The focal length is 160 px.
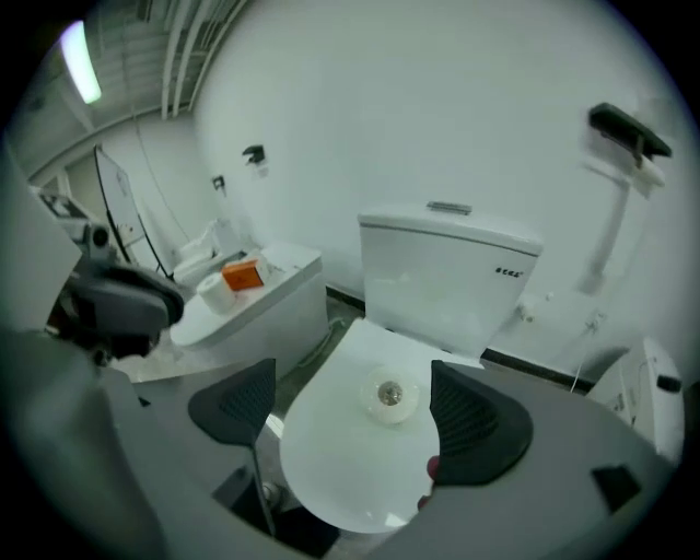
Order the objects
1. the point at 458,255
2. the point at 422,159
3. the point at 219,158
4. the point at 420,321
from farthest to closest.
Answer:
the point at 219,158, the point at 422,159, the point at 420,321, the point at 458,255

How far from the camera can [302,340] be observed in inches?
30.91

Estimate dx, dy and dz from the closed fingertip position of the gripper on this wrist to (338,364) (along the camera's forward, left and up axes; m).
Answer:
(0.273, 0.023, -0.155)

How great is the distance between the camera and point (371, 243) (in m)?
0.357

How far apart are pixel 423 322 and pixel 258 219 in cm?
157.2

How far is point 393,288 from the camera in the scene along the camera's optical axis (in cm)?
39.2

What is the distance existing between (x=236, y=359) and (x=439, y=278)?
709 millimetres

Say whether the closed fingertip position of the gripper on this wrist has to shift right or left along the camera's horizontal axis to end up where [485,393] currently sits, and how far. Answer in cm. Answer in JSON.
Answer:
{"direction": "right", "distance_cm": 5.4}

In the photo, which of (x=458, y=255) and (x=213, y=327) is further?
(x=213, y=327)

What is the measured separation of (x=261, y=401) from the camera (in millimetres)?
64

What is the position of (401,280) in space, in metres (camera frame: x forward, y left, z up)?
(0.364, -0.116, -0.001)

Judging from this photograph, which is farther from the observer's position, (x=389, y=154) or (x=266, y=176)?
(x=266, y=176)

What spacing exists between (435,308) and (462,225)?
0.637ft

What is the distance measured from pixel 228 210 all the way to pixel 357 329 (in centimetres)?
230.4

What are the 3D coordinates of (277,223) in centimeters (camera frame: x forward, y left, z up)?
(121.7, 58.6, 45.0)

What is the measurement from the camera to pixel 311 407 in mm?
302

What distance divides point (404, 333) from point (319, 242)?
0.781 meters

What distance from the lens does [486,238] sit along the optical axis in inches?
8.61

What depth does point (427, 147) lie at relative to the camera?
1.436ft

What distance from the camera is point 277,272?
2.079ft

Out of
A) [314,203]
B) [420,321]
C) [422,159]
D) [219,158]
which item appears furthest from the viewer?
[219,158]

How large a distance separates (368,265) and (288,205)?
2.994 ft

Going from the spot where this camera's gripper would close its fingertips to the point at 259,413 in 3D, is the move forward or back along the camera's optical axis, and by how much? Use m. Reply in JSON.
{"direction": "back", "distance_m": 0.045}

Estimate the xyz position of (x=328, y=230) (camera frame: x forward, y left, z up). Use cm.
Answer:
(92.9, 12.8, 28.9)

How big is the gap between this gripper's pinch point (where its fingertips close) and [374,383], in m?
0.184

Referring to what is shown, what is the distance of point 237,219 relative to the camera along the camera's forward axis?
166.4cm
